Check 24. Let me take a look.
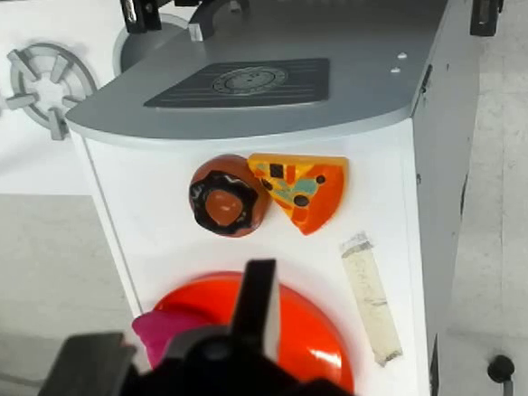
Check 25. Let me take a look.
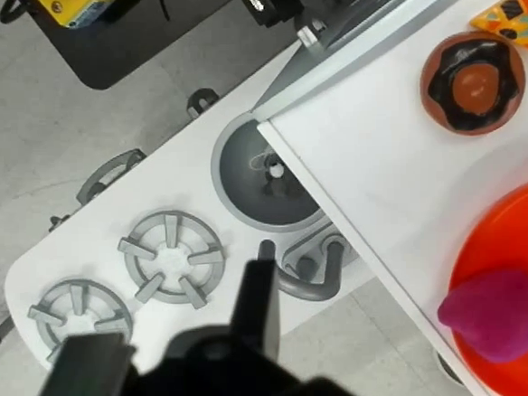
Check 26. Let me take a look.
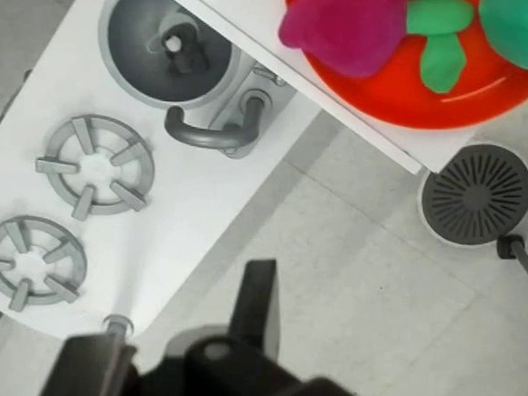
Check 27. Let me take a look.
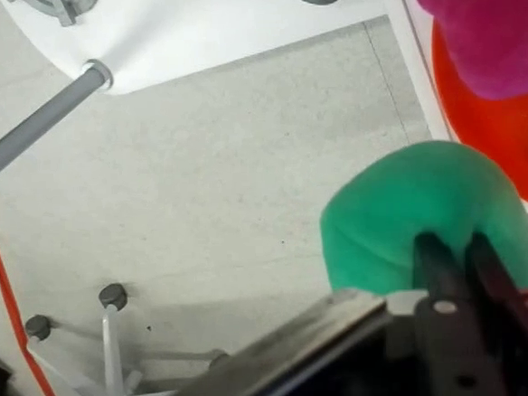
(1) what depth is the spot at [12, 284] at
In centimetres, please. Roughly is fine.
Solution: 198
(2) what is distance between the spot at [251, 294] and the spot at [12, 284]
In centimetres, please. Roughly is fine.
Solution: 74
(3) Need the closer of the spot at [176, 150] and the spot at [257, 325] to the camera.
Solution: spot at [176, 150]
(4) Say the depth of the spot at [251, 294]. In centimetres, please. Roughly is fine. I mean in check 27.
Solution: 167
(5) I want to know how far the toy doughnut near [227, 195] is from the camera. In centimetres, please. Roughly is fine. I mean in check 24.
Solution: 47
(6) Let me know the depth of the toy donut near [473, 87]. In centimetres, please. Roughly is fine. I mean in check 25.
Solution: 36
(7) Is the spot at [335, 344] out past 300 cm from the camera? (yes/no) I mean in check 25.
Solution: no
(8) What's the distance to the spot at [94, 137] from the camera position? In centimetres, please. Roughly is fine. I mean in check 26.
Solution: 83
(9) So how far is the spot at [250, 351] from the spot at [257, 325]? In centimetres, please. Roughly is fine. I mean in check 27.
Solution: 165
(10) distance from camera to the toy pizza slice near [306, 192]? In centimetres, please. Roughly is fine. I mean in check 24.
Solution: 45
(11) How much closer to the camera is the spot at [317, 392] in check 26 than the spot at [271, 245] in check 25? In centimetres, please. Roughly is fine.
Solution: 67
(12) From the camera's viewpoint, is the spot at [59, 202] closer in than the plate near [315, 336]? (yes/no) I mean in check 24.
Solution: no
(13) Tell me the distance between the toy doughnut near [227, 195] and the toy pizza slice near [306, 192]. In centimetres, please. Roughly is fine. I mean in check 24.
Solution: 6
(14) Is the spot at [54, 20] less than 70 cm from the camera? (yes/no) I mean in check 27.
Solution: no
